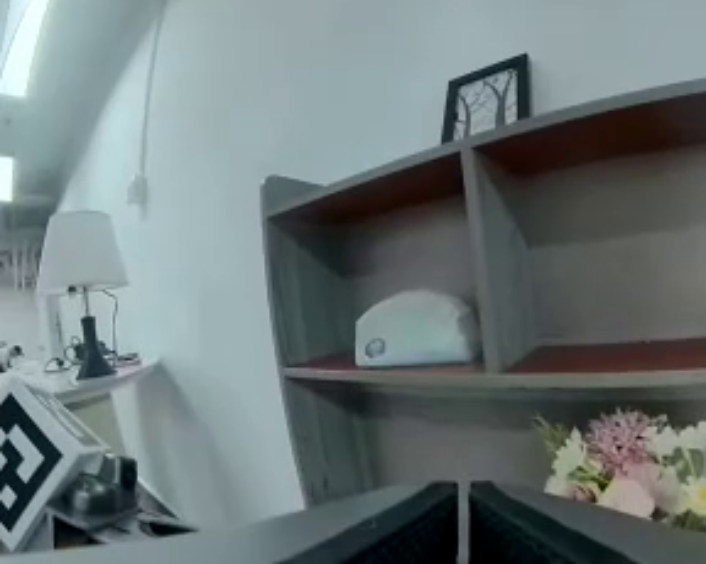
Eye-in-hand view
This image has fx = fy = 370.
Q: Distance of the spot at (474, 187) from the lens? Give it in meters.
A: 0.304 m.
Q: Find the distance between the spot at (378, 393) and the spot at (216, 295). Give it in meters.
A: 0.547 m.
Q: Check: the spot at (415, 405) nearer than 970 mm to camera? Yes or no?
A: Yes.
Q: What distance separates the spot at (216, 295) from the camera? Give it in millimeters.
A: 937 mm.
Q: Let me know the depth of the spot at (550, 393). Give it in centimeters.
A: 36.7 cm.
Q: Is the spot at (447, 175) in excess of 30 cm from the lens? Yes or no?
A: Yes.
